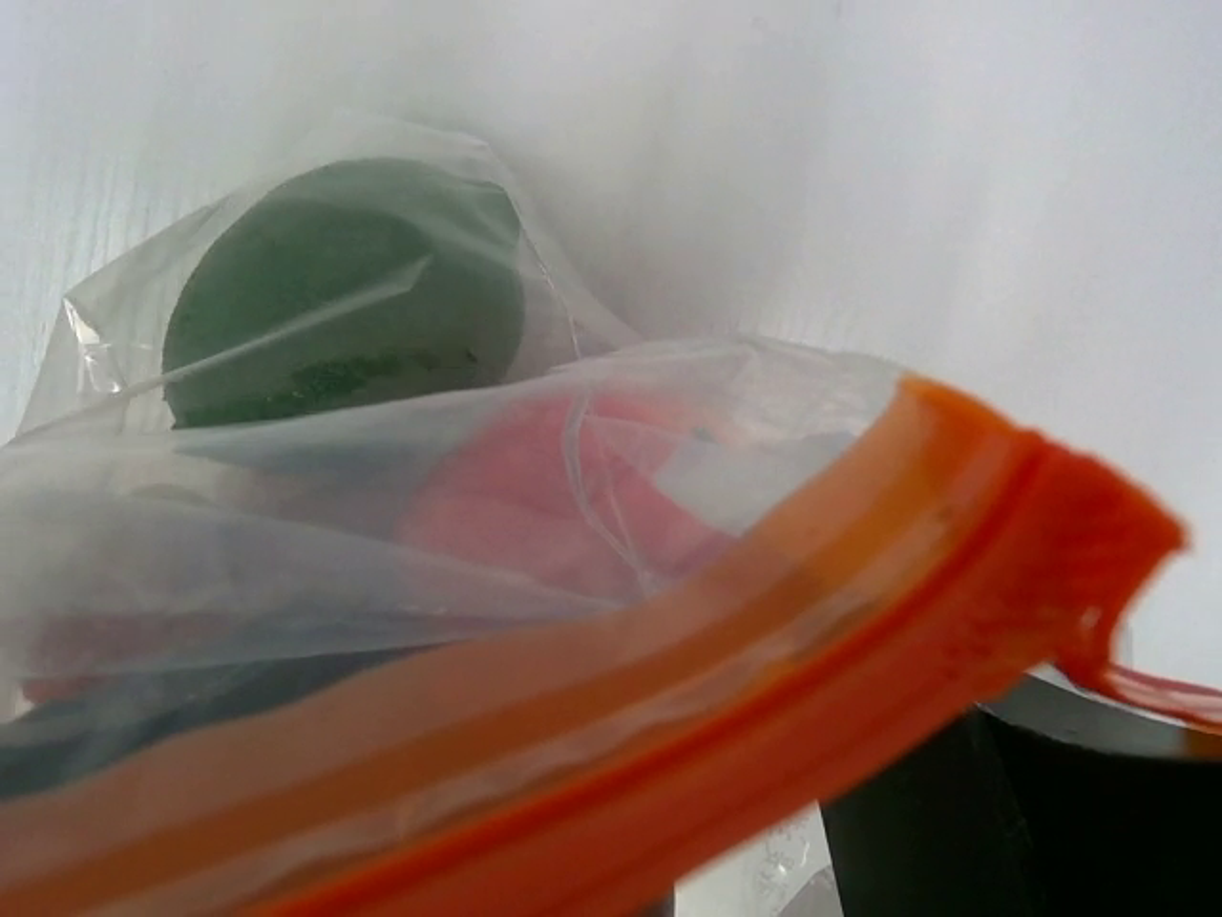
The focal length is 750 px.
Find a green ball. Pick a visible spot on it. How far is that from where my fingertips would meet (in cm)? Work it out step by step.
Where the fingertips would meet: at (592, 566), depth ≈ 14.9 cm
Green ball: at (367, 285), depth ≈ 20.7 cm
Forward = object depth − fingertip depth = 20.7 − 14.9 = 5.8 cm
Right of the fingertips ≈ -6.4 cm
Down from the fingertips ≈ -7.0 cm
Distance = √(forward² + right² + down²) = √(5.8² + (-6.4)² + (-7.0)²) = 11.1 cm
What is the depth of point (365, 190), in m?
0.20
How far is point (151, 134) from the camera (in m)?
0.20
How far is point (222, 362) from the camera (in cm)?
20.8
